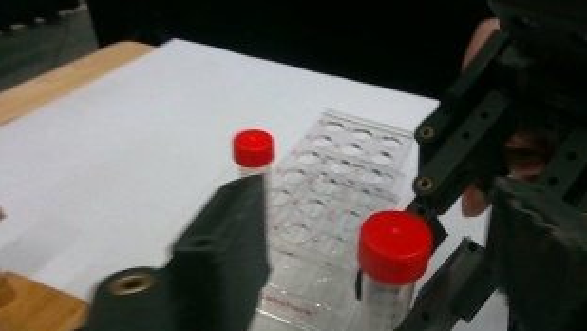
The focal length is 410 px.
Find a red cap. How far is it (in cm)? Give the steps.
Position in the image: (394, 252)
Endpoints: (359, 248), (432, 248)
Size in the image = 432 - 359 = 73 px
Physical size ≈ 2.1 cm
Depth = focal length · physical size / size in the image = 410 · 2.1 / 73 = 11.8 cm
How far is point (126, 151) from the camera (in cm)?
39.8
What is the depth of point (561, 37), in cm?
13.1
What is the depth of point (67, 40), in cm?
200.5
